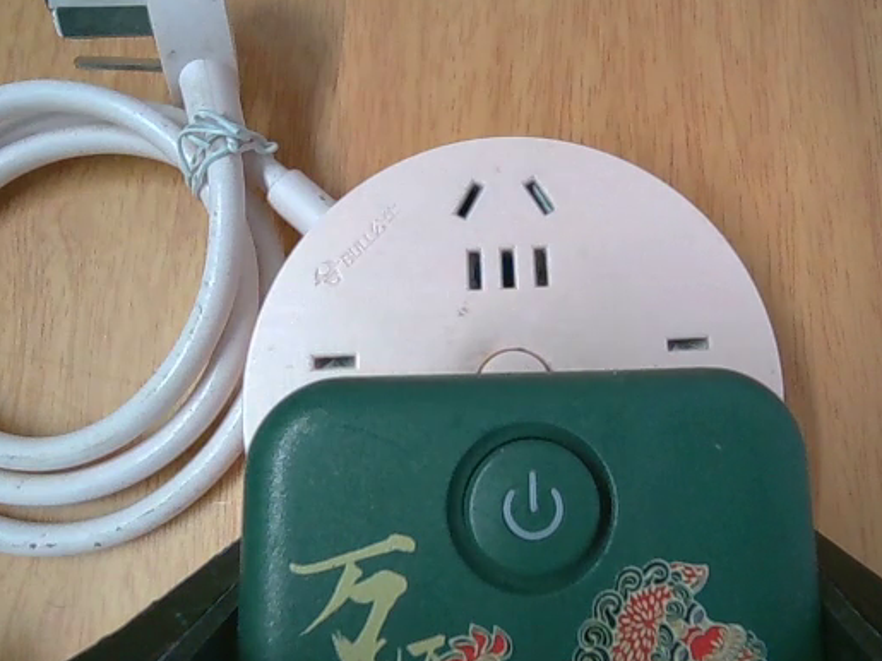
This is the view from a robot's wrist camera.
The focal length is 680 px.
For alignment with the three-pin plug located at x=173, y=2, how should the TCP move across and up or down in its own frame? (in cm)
7.7 centimetres to the left / 6.8 centimetres up.

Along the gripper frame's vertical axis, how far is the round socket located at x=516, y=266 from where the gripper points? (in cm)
2.3 centimetres up.

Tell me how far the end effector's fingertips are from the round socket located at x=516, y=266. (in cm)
About 5.3 centimetres.

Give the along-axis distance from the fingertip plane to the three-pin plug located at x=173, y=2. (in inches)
About 3.3 inches.

